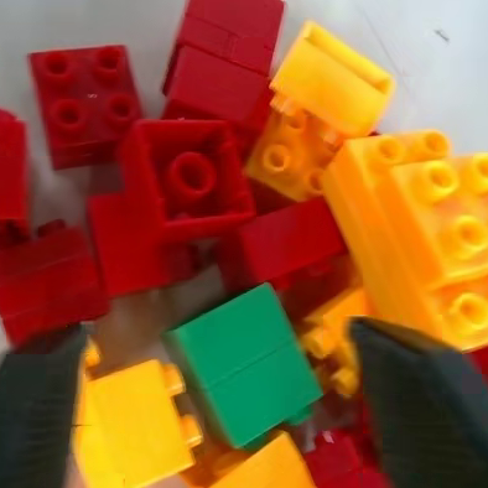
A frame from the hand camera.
- required jaw opening for the yellow brick at (323, 78): 3.1 cm
